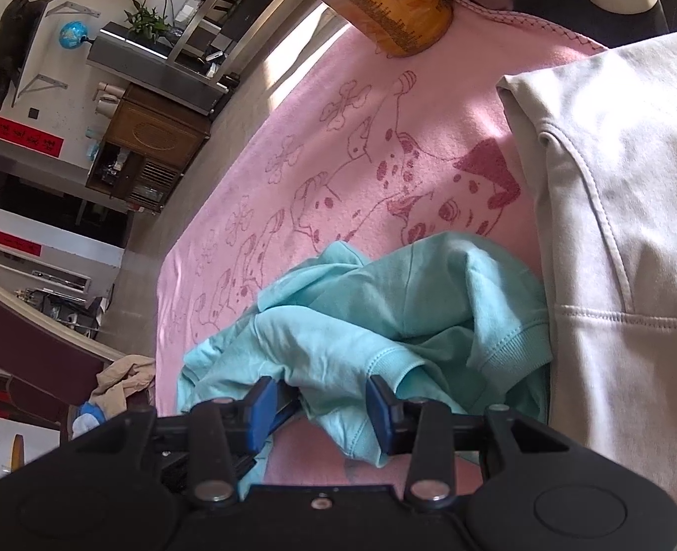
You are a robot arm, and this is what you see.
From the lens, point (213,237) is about 53 cm away.
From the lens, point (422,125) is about 28 cm away.
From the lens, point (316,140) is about 39 cm away.
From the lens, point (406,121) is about 29 cm away.
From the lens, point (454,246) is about 18 cm away.
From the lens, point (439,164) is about 25 cm away.
